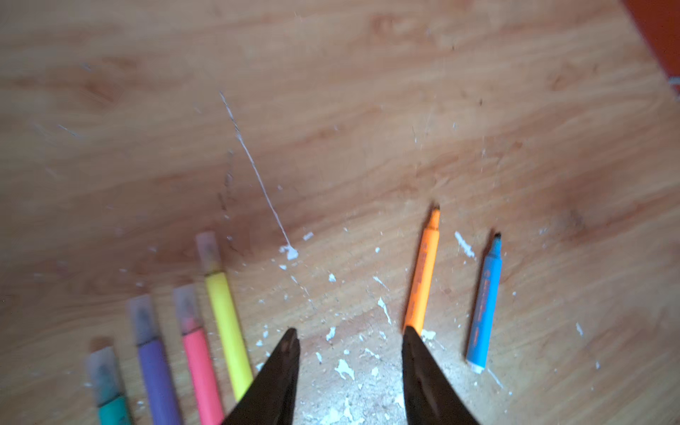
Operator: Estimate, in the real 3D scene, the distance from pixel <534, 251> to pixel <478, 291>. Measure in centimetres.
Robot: Approx. 7.8 cm.
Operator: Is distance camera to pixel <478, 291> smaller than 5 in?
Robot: No.
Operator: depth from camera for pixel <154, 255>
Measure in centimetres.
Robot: Approx. 21.0 cm.
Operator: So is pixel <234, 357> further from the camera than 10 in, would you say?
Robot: No.
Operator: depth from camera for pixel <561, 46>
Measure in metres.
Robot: Approx. 0.317 m.
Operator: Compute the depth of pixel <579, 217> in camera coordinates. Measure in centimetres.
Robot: Approx. 26.8 cm.
